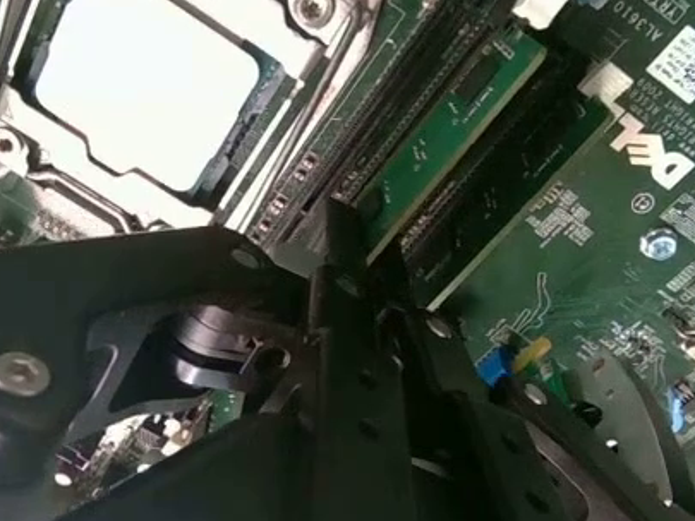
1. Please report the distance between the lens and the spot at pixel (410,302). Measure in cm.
Depth: 13.8 cm.
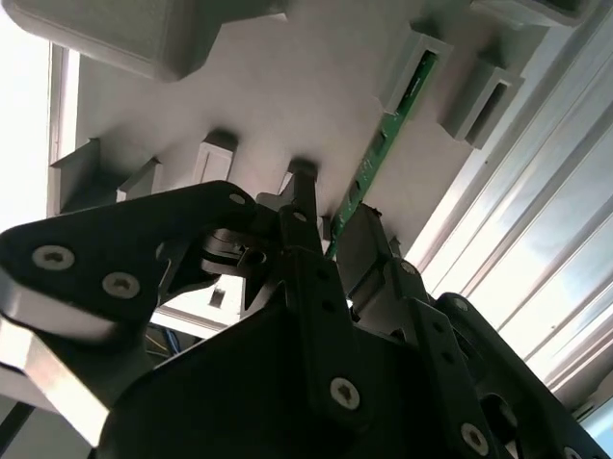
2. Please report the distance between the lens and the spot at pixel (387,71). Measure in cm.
Depth: 18.6 cm.
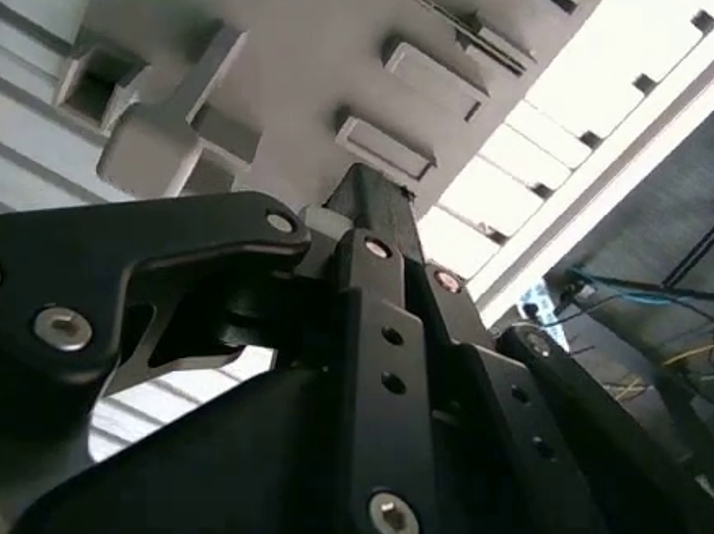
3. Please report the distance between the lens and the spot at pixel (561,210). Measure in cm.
Depth: 39.4 cm.
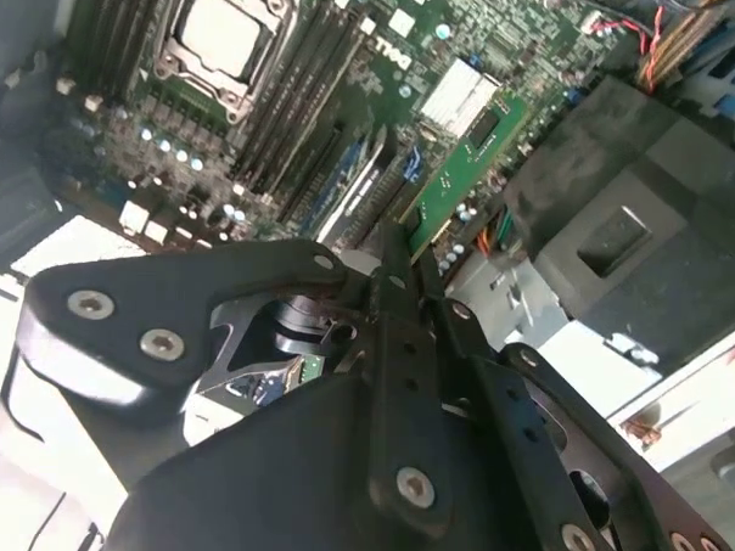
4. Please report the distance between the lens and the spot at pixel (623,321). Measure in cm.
Depth: 23.8 cm.
